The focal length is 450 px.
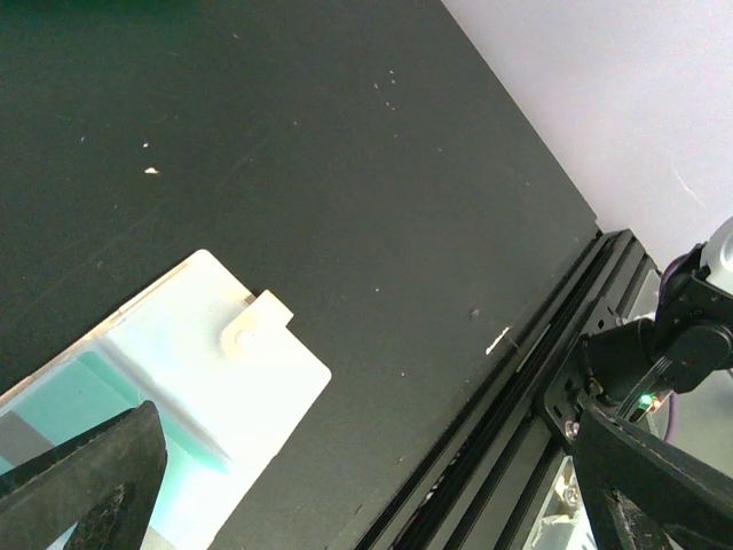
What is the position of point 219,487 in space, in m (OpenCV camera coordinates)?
(-0.067, 0.095, 0.202)

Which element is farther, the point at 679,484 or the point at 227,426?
the point at 227,426

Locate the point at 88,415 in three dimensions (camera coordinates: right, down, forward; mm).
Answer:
(-115, 56, 183)

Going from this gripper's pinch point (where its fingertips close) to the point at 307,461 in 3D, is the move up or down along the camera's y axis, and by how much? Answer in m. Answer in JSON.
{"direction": "down", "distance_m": 0.063}

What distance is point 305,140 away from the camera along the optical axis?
0.337 m

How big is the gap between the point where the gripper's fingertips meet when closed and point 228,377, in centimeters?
14.9

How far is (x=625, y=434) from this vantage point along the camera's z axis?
78 mm

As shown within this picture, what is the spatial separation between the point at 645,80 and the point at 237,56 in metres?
0.502

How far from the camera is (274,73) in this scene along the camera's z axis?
35.0cm

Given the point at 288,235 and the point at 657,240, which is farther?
the point at 657,240

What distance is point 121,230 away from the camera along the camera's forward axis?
0.761ft

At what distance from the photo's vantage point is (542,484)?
32.5 centimetres

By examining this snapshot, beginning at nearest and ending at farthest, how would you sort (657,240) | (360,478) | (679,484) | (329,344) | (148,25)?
(679,484) < (360,478) < (329,344) < (148,25) < (657,240)

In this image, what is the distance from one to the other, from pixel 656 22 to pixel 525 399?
484 mm

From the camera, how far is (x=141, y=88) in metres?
0.275

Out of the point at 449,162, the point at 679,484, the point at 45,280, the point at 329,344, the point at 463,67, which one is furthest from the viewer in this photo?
the point at 463,67

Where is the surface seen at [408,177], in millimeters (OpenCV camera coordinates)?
(35, -88, 391)

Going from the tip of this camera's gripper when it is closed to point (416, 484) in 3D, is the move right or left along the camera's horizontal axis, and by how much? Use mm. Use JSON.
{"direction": "right", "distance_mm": 29}

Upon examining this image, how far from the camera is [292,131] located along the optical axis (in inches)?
13.15

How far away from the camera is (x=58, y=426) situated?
0.579 ft

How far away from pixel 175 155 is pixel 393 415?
0.207m

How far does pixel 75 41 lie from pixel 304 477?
28.2 centimetres

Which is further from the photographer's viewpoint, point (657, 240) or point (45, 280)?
point (657, 240)

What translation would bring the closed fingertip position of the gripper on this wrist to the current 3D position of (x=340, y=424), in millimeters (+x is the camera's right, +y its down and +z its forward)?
(-16, 50, 160)

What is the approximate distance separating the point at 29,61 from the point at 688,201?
69.2 centimetres

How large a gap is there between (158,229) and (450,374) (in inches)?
8.37

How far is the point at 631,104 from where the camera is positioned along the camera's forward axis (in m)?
0.573
